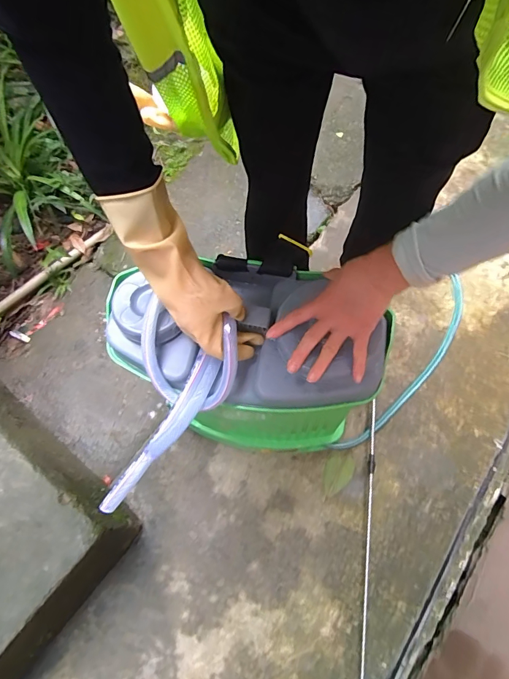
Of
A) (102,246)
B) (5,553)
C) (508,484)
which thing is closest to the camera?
(5,553)

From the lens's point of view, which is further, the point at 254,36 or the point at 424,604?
the point at 424,604

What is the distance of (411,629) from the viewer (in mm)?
826

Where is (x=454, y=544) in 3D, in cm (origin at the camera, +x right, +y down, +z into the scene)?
(43.7, 44.8, 88.5)

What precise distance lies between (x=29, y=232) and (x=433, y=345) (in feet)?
3.408

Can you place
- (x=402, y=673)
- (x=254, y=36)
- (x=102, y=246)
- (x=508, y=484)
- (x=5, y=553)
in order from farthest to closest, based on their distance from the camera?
(x=102, y=246), (x=508, y=484), (x=402, y=673), (x=5, y=553), (x=254, y=36)

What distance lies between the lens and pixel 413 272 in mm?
387

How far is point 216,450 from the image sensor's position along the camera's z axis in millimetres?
974

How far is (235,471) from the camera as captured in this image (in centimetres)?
95.1

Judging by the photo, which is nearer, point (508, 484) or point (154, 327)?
point (154, 327)

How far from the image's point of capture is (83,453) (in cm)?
98.7

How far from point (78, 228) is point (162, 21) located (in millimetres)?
1007

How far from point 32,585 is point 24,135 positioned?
1.163 meters

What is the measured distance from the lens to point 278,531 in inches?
35.34

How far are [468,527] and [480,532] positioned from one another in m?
0.031

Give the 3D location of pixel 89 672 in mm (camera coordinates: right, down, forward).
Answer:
(-321, 649, 808)

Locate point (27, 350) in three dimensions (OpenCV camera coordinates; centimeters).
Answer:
(-61.5, 3.0, 109.4)

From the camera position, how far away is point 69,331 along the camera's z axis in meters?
1.104

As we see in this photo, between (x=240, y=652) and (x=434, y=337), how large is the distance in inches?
32.88

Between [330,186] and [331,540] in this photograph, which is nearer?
[331,540]

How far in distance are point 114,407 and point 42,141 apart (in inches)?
30.84

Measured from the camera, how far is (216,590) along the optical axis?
85.0 centimetres

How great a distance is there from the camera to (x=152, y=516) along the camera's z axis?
3.012ft
